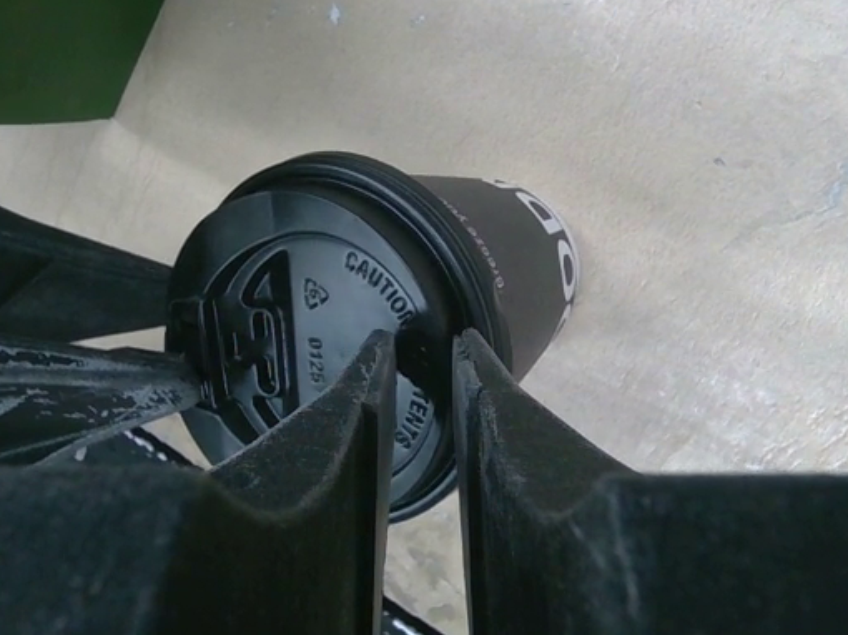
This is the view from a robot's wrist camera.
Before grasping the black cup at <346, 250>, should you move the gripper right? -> No
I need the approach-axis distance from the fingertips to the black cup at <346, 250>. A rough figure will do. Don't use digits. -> Two centimetres
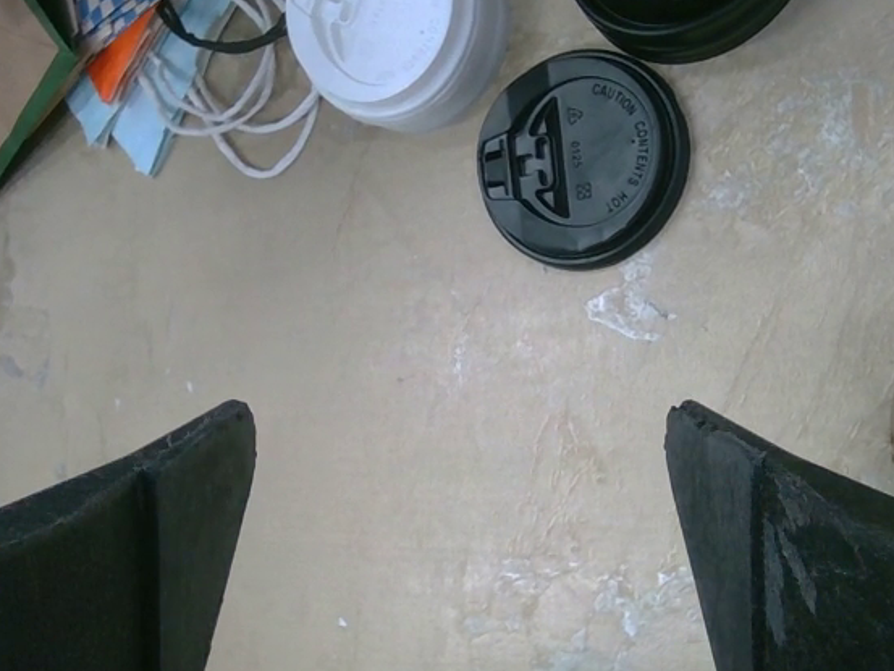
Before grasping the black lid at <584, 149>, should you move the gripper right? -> Yes
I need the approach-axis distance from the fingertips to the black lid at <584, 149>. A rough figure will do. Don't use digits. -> Fifteen centimetres
